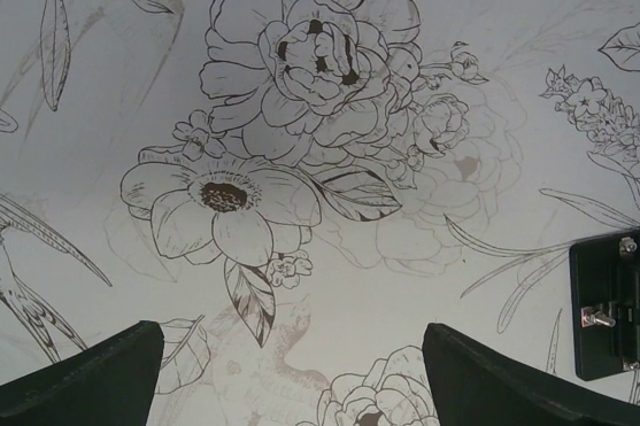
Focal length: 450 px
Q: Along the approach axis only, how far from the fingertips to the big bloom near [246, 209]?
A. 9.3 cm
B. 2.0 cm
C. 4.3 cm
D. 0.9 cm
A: A.
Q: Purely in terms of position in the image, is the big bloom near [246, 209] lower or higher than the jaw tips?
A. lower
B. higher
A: B.
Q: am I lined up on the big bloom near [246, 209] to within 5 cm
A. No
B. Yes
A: B.
